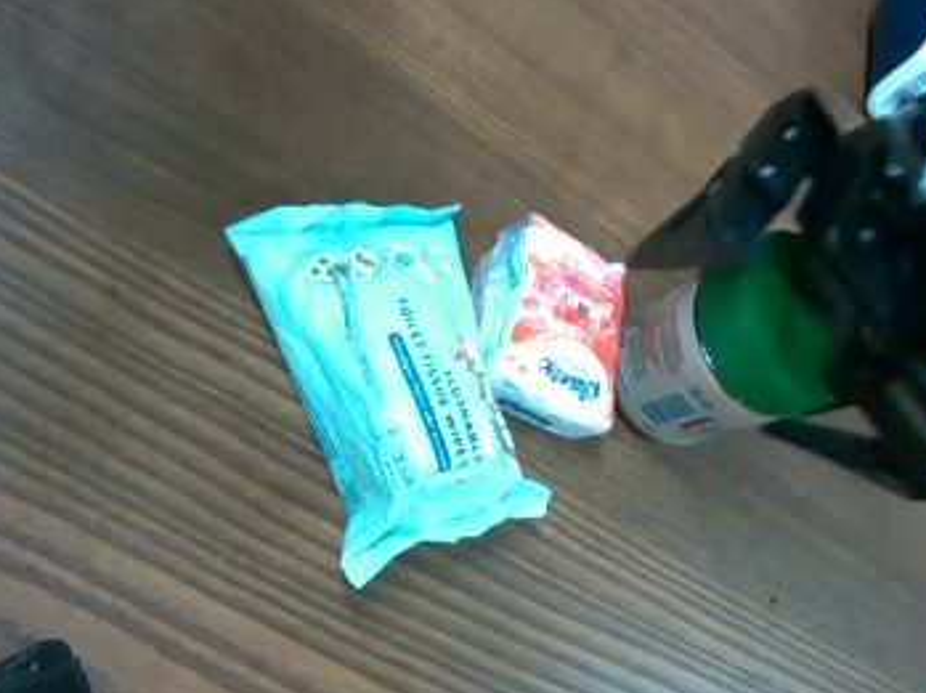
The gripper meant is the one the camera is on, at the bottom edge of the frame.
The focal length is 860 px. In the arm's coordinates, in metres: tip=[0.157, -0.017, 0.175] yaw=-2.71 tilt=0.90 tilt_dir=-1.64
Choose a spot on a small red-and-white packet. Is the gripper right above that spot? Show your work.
Small red-and-white packet: pixel (555, 349)
Spot straight below the gripper: (193, 663)
Error right in the picture: about 0.106 m
Error up in the picture: about 0.109 m
Picture right, in the arm's axes = (cos(yaw), sin(yaw)) = (cos(-2.71), sin(-2.71)) = (-0.908, -0.418)
Picture up, in the arm's axes = (-sin(yaw), cos(yaw)) = (0.418, -0.908)
Move = error right * picture right + error up * picture up = 0.106 * (-0.908, -0.418) + 0.109 * (0.418, -0.908) = (-0.051, -0.143) m
Goal = tip + move = (0.157, -0.017) + (-0.051, -0.143) = (0.106, -0.160) m
Length of the move = sqrt((-0.051)^2 + (-0.143)^2) = 0.152 m
Lined up (within 0.02 m)? 0.152 >= 0.02, so no
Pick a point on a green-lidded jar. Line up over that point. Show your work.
Green-lidded jar: pixel (728, 349)
Spot straight below the gripper: (193, 663)
Error right in the picture: about 0.152 m
Error up in the picture: about 0.105 m
Picture right, in the arm's axes = (cos(yaw), sin(yaw)) = (cos(-2.71), sin(-2.71)) = (-0.908, -0.418)
Picture up, in the arm's axes = (-sin(yaw), cos(yaw)) = (0.418, -0.908)
Move = error right * picture right + error up * picture up = 0.152 * (-0.908, -0.418) + 0.105 * (0.418, -0.908) = (-0.094, -0.159) m
Goal = tip + move = (0.157, -0.017) + (-0.094, -0.159) = (0.063, -0.176) m
Length of the move = sqrt((-0.094)^2 + (-0.159)^2) = 0.185 m
Lined up before moving (within 0.02 m)? 0.185 >= 0.02, so no
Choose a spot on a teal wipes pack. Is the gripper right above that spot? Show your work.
Teal wipes pack: pixel (388, 388)
Spot straight below the gripper: (193, 663)
Error right in the picture: about 0.043 m
Error up in the picture: about 0.082 m
Picture right, in the arm's axes = (cos(yaw), sin(yaw)) = (cos(-2.71), sin(-2.71)) = (-0.908, -0.418)
Picture up, in the arm's axes = (-sin(yaw), cos(yaw)) = (0.418, -0.908)
Move = error right * picture right + error up * picture up = 0.043 * (-0.908, -0.418) + 0.082 * (0.418, -0.908) = (-0.005, -0.092) m
Goal = tip + move = (0.157, -0.017) + (-0.005, -0.092) = (0.152, -0.109) m
Length of the move = sqrt((-0.005)^2 + (-0.092)^2) = 0.092 m
Lined up (within 0.02 m)? 0.092 >= 0.02, so no
